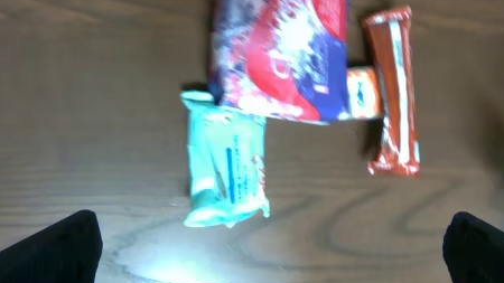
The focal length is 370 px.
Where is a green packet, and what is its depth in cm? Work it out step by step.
Pixel: (226, 132)
Edge pixels: (190, 159), (263, 157)
Size in pixels = √((263 − 190)² + (159 − 157)²) = 73 px
Physical size ≈ 6.7 cm
Depth = focal length × physical size / size in pixels = 370 × 6.7 / 73 = 34.0 cm
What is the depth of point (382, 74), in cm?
36.6
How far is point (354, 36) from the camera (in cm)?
40.5
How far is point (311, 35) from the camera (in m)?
0.323
